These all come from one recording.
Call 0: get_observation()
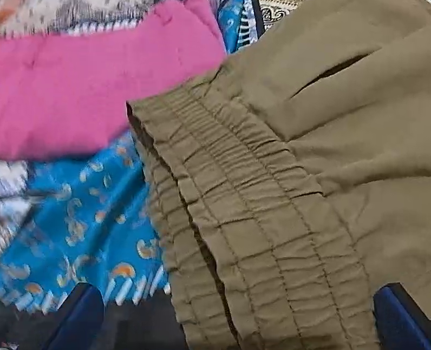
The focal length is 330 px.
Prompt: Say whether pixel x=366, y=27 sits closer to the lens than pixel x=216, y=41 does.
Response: yes

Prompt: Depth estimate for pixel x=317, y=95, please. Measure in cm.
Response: 15.0 centimetres

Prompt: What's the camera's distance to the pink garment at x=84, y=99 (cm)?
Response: 25.4 centimetres

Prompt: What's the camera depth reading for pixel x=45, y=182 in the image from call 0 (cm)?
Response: 23.2 centimetres

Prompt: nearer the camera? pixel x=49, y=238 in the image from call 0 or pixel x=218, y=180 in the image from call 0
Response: pixel x=218, y=180 in the image from call 0

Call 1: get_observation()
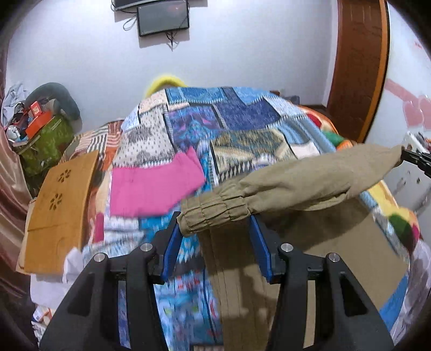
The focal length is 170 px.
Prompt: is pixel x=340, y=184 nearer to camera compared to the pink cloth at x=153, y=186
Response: yes

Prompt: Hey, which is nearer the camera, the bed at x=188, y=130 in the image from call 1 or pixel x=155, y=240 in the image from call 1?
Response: pixel x=155, y=240 in the image from call 1

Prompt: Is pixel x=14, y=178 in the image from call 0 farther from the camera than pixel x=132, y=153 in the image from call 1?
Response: no

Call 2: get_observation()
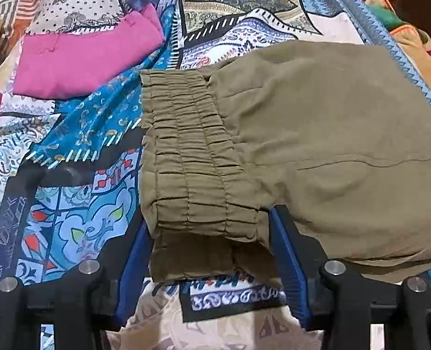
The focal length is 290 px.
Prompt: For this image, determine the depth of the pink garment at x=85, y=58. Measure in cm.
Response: 37.2 centimetres

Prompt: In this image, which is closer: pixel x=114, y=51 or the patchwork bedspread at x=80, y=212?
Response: the patchwork bedspread at x=80, y=212

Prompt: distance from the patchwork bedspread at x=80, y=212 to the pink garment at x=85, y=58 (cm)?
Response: 24.9 centimetres

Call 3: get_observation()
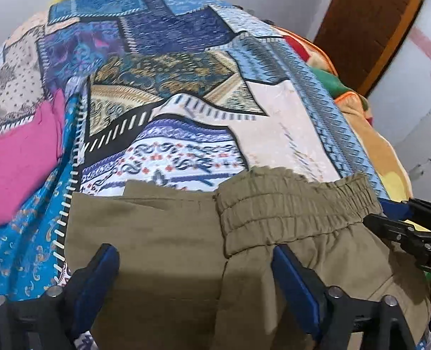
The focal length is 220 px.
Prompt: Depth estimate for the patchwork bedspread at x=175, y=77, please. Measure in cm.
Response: 21.8 centimetres

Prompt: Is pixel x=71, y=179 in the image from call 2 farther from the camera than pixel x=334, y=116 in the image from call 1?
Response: no

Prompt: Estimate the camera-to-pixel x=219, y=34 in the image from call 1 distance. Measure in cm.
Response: 103.8 centimetres

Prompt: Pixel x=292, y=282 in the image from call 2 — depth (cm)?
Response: 8.4 centimetres

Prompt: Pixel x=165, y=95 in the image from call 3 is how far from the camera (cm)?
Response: 19.7 centimetres

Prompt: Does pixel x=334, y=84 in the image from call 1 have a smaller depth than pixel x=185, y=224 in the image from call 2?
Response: no

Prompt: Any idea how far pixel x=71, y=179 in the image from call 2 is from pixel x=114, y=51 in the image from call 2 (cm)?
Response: 21.0 centimetres

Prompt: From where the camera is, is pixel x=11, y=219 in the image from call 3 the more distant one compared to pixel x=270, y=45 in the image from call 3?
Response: no

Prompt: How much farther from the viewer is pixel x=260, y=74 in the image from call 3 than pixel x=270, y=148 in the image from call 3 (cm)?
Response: 10.3 centimetres

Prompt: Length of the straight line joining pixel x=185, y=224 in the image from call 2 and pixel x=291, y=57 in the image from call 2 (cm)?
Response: 20.7 centimetres

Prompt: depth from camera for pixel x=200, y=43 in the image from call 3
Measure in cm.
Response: 37.0 centimetres

